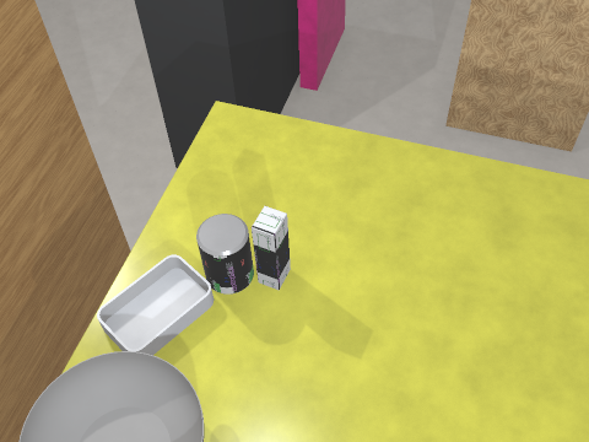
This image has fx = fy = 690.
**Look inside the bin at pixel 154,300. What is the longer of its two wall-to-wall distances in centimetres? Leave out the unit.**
14.4

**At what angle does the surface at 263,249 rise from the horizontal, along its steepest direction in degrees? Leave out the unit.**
90

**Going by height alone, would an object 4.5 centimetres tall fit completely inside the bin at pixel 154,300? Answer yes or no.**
no

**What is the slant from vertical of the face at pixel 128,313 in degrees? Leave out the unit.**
89

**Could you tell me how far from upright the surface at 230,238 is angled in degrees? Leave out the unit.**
90

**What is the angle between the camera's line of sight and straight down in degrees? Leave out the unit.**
37

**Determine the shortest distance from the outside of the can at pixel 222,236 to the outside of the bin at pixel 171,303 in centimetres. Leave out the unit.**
0.6

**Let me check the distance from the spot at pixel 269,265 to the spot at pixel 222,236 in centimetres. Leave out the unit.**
8.2

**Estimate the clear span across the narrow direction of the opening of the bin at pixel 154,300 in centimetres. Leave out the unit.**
8.9

